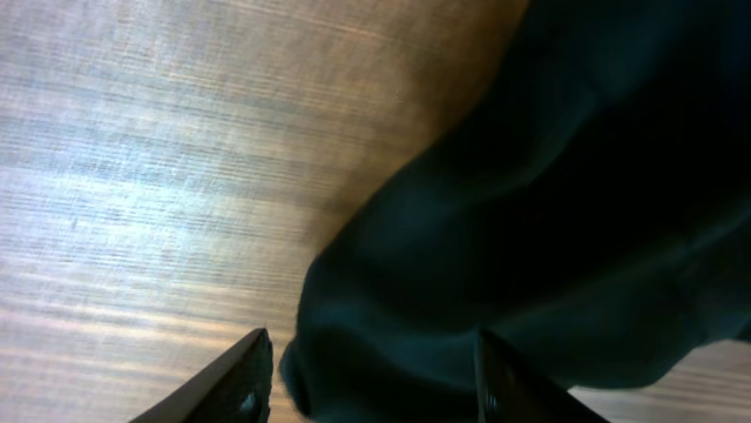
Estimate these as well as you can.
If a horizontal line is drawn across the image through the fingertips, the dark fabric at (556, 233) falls above it.
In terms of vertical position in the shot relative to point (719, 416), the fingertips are further up.
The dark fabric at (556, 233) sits 63 millimetres from the gripper's fingertips.
